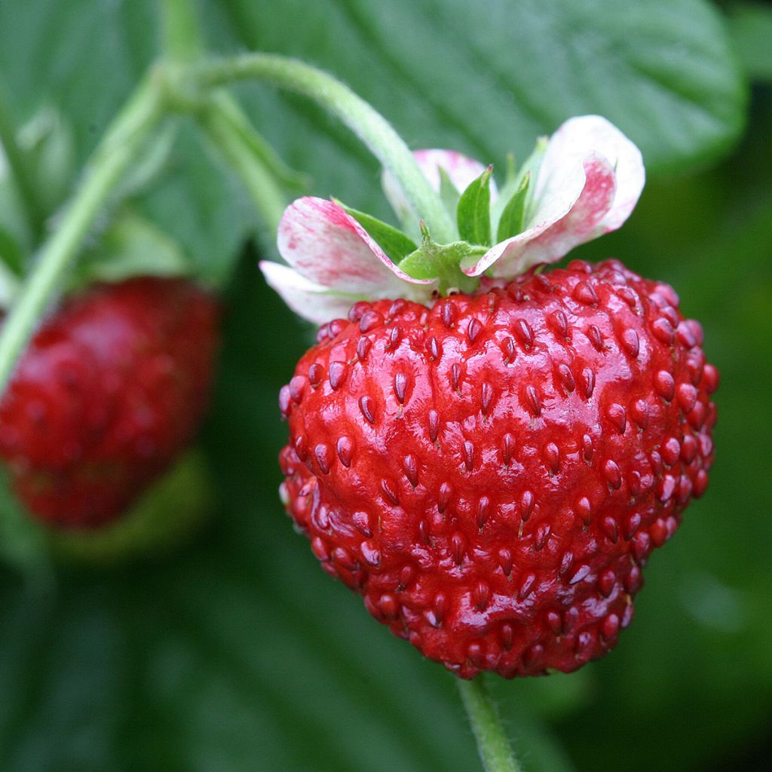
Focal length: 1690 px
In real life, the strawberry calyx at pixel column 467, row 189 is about 18 millimeters long.
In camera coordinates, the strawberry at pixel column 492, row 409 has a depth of 76 millimeters.
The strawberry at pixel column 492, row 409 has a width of 19 millimeters.
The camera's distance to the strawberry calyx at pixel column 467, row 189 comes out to 79 millimeters.
